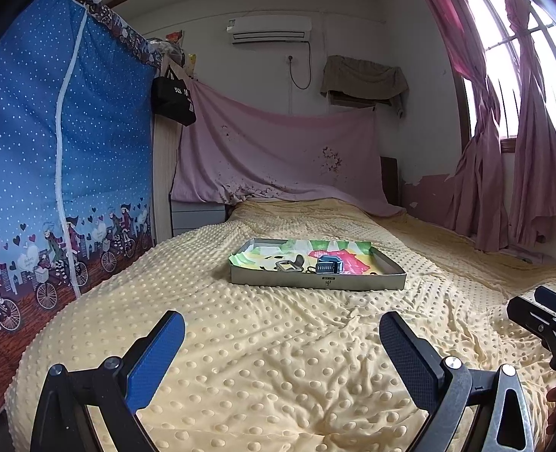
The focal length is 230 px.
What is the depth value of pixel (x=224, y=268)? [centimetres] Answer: 49.3 cm
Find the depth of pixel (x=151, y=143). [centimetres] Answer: 127.3 cm
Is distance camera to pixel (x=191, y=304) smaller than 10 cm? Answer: Nope
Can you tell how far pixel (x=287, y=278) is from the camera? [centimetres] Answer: 41.6 cm
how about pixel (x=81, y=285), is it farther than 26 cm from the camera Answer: Yep
